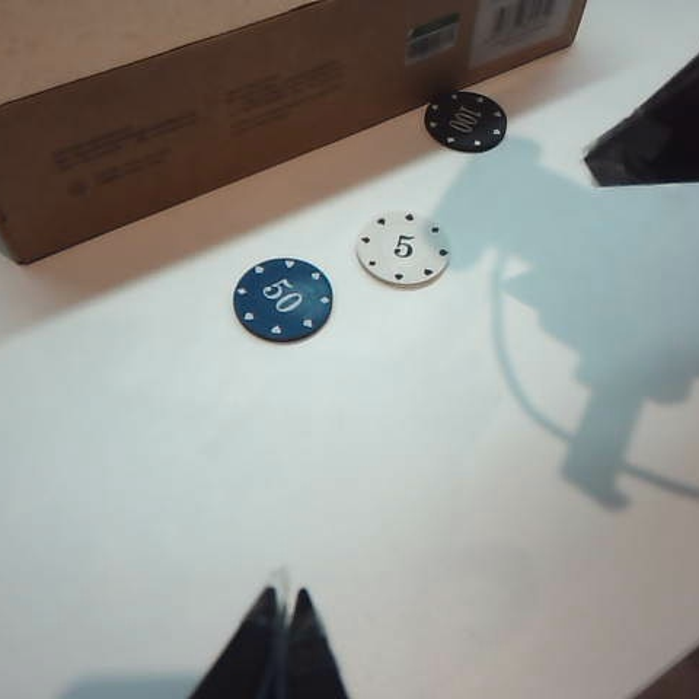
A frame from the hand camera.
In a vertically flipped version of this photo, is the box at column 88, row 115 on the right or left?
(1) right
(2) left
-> 2
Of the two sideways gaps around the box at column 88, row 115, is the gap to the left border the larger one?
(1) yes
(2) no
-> 2
